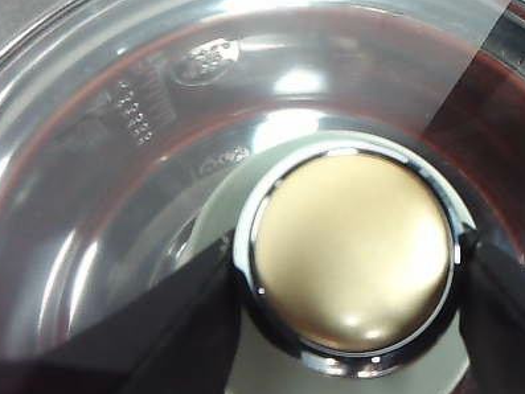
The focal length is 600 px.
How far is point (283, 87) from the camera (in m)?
0.223
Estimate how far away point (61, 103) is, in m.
0.195
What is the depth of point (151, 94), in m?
0.210
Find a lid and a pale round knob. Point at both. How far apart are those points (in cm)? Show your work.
Lid: at (115, 140), depth ≈ 20.9 cm
Pale round knob: at (353, 237), depth ≈ 11.1 cm
Difference across the image ≈ 8.3 cm
Depth difference = 20.9 - 11.1 = 9.8 cm
Distance = √(difference across the image² + depth difference²) = √(8.3² + 9.8²) = 12.8 cm
